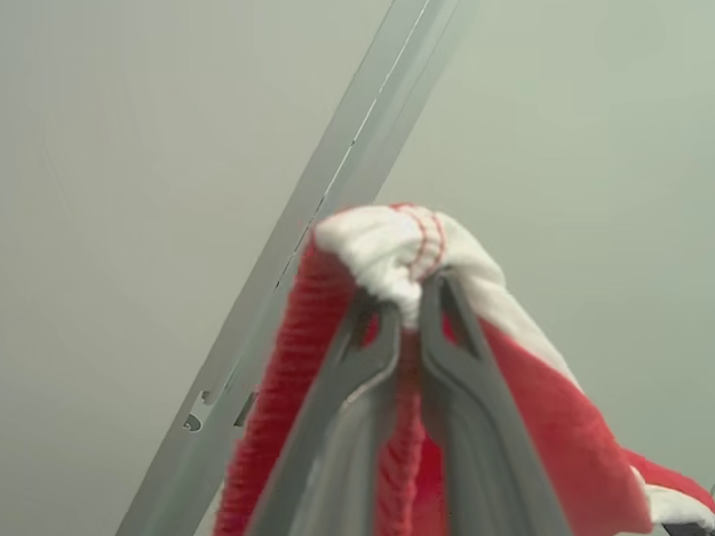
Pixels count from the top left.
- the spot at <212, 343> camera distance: 469 millimeters
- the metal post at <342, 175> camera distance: 477 millimeters
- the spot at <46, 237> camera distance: 365 millimeters
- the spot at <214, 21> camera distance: 374 millimeters
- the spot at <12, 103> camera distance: 327 millimeters
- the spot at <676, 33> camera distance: 599 millimeters
